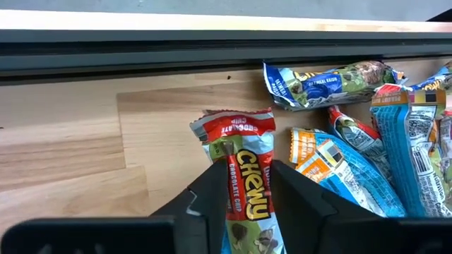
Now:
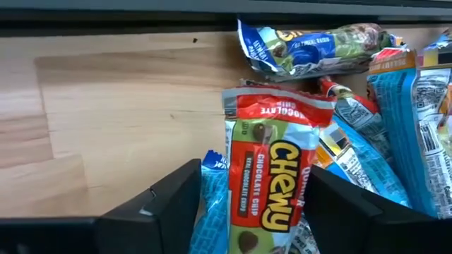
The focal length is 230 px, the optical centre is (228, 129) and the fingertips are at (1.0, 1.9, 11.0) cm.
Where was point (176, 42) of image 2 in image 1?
[214, 79]
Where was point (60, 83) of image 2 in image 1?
[132, 112]
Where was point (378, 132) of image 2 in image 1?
[380, 154]
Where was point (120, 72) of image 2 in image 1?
[173, 103]
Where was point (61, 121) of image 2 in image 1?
[132, 140]
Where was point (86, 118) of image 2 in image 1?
[149, 138]
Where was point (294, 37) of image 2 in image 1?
[308, 77]
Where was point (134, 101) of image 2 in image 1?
[182, 125]
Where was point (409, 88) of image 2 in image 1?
[403, 120]
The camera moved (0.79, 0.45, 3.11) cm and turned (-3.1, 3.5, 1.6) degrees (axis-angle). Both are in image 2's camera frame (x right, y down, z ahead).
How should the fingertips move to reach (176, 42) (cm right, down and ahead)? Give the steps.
Match in image 1: (214, 79)
Lens distortion: small
Corrected for the turn = (214, 79) rotated by (3.1, -3.5, -1.6) degrees = (198, 66)
Disparity in y = 66 - 42 = 24 px
Pixels from centre = 66 - 129 = -63 px
Depth = (focal length * move down - pixels from centre * move ahead) / disparity = (230 * 0.45 - (-63) * 3.11) / 24 = (103.5 - (-195.93)) / 24 = 299.43 / 24 = 12.5 cm
Right of the camera = (x - centre x) * depth / focal length = (176 - 228) * 12.5 / 230 = -2.8 cm
Down from the camera = (y - centre y) * depth / focal length = (42 - 129) * 12.5 / 230 = -4.7 cm
Offset = (right, down, depth) - fingertips = (-2.8, -4.7, 12.5) - (1.0, 1.9, 11.0) = (-3.8, -6.6, 1.5) cm
Between the fingers? no
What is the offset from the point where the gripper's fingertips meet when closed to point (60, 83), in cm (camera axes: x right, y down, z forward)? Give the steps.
Match in image 1: (132, 112)
Lens distortion: small
Corrected for the turn = (132, 112) rotated by (3.1, -3.5, -1.6) degrees = (114, 102)
Disparity in x = 114 - 60 = 54 px
Pixels from centre = 114 - 228 = -114 px
Depth = (focal length * move right - pixels from centre * move ahead) / disparity = (230 * 0.79 - (-114) * 3.11) / 54 = (181.7 - (-354.54)) / 54 = 536.24 / 54 = 9.9 cm
Right of the camera = (x - centre x) * depth / focal length = (60 - 228) * 9.9 / 230 = -7.2 cm
Down from the camera = (y - centre y) * depth / focal length = (83 - 129) * 9.9 / 230 = -2.0 cm
Offset = (right, down, depth) - fingertips = (-7.2, -2.0, 9.9) - (1.0, 1.9, 11.0) = (-8.2, -3.9, -1.1) cm
Between the fingers? no
